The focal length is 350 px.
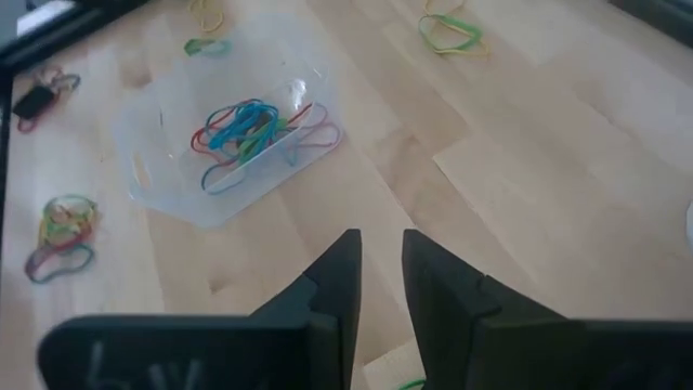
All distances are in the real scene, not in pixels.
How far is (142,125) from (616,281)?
20.22 inches

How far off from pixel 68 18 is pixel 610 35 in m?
0.78

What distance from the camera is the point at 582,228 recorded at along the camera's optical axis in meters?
0.26

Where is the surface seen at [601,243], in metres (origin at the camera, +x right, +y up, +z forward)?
(0.188, -0.036, 0.255)

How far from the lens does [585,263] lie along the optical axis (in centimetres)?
25.2

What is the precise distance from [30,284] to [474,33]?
54.8 cm

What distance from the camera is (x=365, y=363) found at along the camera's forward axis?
10.18 inches

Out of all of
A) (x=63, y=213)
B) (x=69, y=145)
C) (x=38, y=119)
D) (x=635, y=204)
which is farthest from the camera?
(x=38, y=119)

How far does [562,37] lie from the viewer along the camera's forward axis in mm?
347

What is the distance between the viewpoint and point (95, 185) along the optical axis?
0.42 metres

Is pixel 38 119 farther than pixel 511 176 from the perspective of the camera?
Yes

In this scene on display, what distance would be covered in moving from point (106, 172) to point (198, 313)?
9.24 inches

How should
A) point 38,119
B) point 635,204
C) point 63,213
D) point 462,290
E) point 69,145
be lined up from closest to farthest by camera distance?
point 462,290 < point 635,204 < point 63,213 < point 69,145 < point 38,119

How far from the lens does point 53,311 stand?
351mm

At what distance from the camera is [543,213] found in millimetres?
275

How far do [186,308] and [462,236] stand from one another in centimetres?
24.9

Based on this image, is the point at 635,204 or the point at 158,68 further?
the point at 158,68

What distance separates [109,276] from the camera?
0.35m

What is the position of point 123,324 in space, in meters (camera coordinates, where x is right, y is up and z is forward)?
(-0.022, -0.013, 0.036)

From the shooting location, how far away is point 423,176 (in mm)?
316

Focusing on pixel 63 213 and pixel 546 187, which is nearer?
pixel 546 187

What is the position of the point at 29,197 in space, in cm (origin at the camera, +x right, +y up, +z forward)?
(-39.5, -0.5, 43.7)

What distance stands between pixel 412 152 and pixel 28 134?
545 mm
